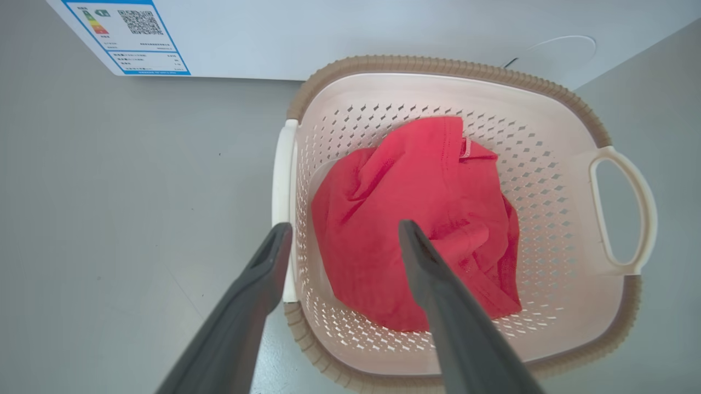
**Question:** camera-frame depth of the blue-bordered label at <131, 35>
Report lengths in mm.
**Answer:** 217 millimetres

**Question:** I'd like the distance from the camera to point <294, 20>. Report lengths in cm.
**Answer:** 21.9 centimetres

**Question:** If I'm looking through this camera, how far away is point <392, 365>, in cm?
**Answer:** 19.9 centimetres

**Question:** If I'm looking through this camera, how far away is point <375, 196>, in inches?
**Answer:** 9.7 inches

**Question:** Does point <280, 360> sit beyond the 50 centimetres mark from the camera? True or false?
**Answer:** false

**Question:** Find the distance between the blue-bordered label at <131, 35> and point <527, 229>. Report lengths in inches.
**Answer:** 17.1 inches

